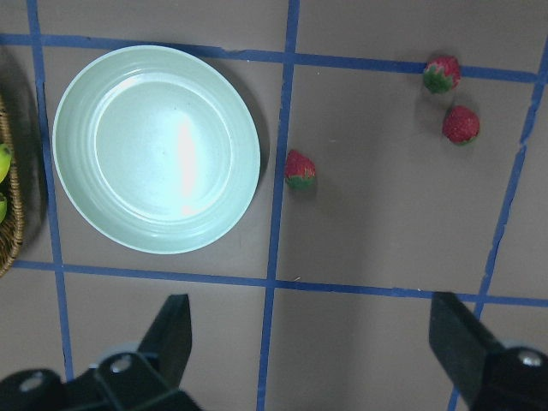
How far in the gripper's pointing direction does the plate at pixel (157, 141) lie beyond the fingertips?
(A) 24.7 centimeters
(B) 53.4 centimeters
(A)
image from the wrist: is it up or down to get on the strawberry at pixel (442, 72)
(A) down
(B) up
(B)
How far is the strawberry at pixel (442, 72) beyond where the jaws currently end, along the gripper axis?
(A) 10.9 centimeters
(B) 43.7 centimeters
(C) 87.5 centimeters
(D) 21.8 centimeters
(D)
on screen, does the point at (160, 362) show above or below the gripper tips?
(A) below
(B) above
(A)
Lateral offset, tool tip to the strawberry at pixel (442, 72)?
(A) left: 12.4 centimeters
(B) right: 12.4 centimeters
(B)
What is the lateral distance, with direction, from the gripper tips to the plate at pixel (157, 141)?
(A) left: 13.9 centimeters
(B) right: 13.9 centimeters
(A)
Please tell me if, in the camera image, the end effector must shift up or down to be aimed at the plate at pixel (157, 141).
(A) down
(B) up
(B)
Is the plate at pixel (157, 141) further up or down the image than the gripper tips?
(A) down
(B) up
(B)
